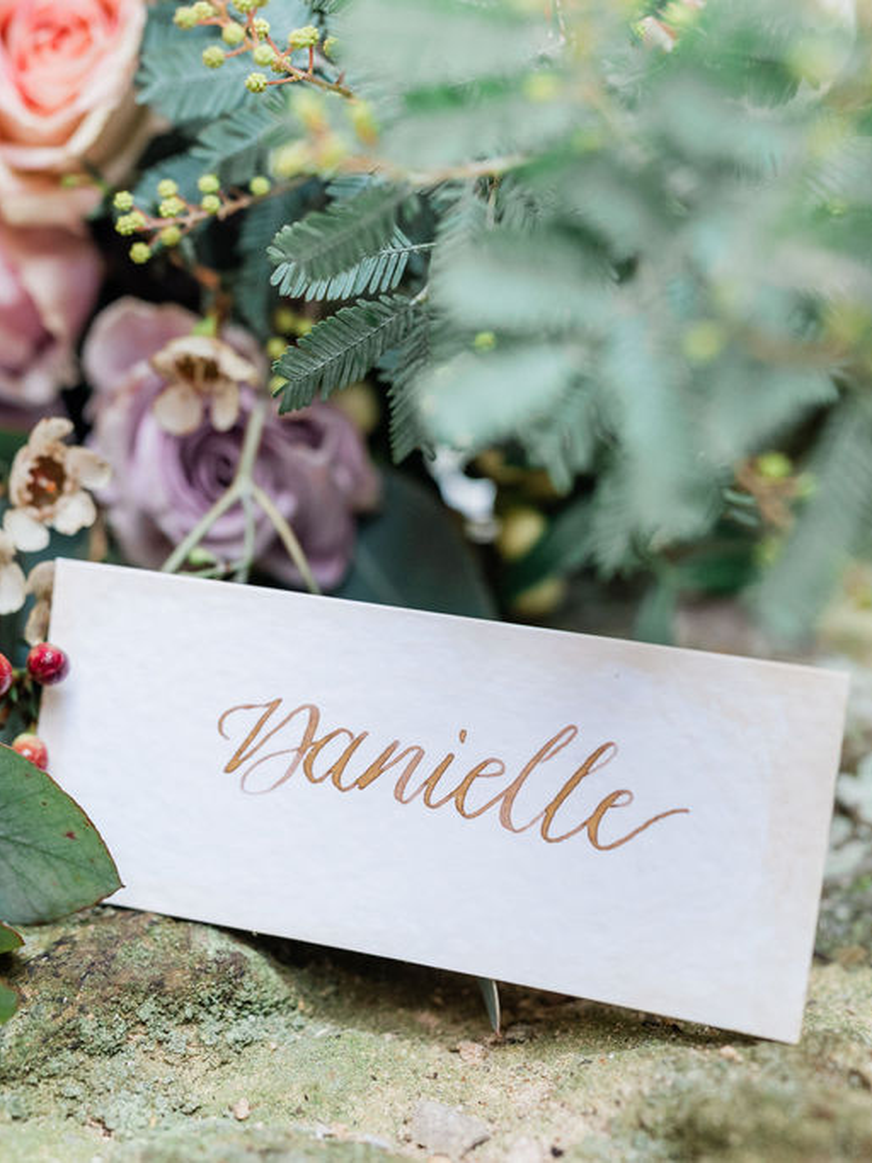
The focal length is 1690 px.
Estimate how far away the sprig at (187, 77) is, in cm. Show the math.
Endpoints: (139, 71), (251, 71)
Real span ≈ 2.0 cm
Span in pixels = 251 - 139 = 112 px
Distance from the camera = focal length * real span / span in pixels = 1690 * 2.0 / 112 = 30.2 cm
